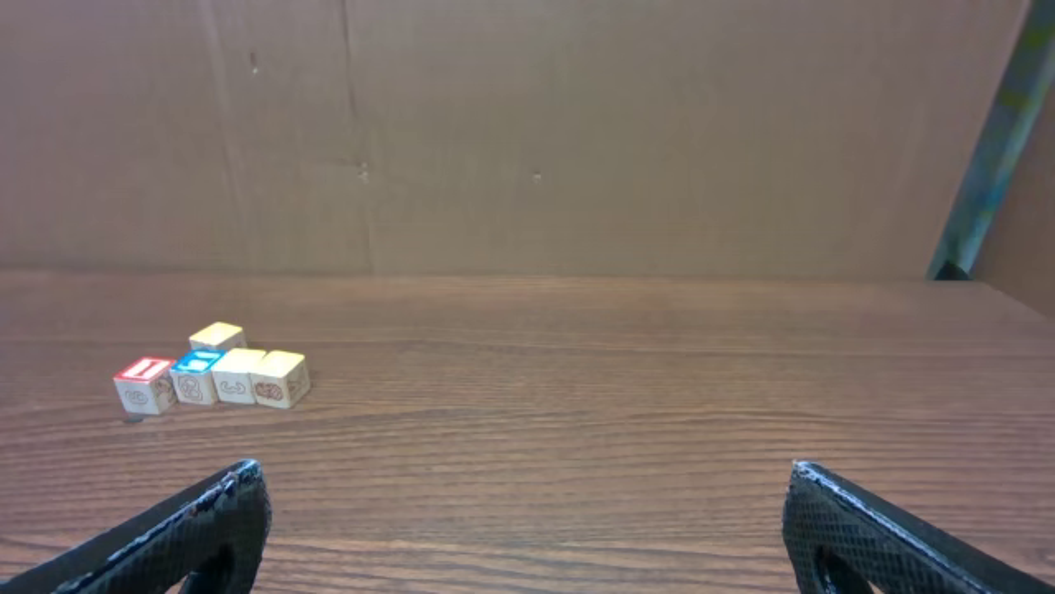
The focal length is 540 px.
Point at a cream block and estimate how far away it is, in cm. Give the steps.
Location: (281, 372)
Edge pixels: (280, 352), (280, 406)
Size in the image = 406 - 352 = 54 px
Real size ~ 4.1 cm
Depth = focal length * real size / size in the image = 540 * 4.1 / 54 = 41.0 cm
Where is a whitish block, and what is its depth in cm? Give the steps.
Location: (144, 381)
Edge pixels: (145, 358), (145, 413)
Size in the image = 413 - 358 = 55 px
Real size ~ 4.1 cm
Depth = focal length * real size / size in the image = 540 * 4.1 / 55 = 40.3 cm
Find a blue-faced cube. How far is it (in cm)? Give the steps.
Location: (192, 370)
Edge pixels: (196, 350), (196, 403)
Size in the image = 403 - 350 = 53 px
Real size ~ 4.1 cm
Depth = focal length * real size / size in the image = 540 * 4.1 / 53 = 41.8 cm
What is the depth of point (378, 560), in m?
0.290
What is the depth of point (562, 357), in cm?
47.7
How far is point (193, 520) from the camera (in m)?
0.074
